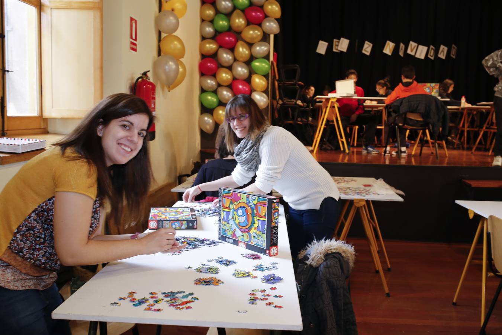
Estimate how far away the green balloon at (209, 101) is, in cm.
579.7
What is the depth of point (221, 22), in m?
5.781
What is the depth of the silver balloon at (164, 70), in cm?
417.2
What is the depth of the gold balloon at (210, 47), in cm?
578.5
